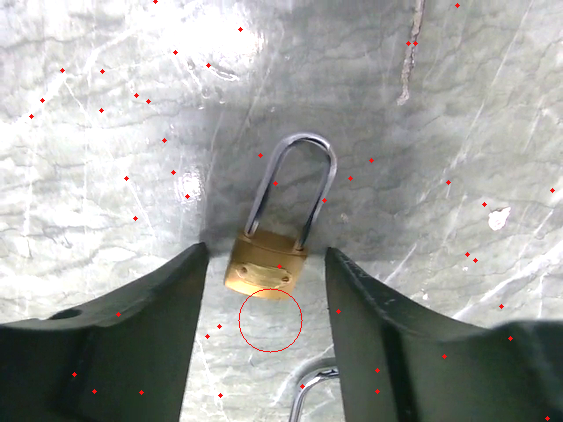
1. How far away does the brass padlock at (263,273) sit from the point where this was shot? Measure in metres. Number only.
0.144
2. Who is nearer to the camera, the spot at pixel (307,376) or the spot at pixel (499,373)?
spot at pixel (499,373)
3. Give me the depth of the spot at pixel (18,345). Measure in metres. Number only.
0.045
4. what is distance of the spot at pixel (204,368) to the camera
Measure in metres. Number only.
0.192
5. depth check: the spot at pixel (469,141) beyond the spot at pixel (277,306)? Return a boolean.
false
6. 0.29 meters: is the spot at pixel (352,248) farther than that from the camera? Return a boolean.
false
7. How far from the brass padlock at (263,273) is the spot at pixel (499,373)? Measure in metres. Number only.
0.111
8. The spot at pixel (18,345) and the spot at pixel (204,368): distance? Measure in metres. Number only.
0.162
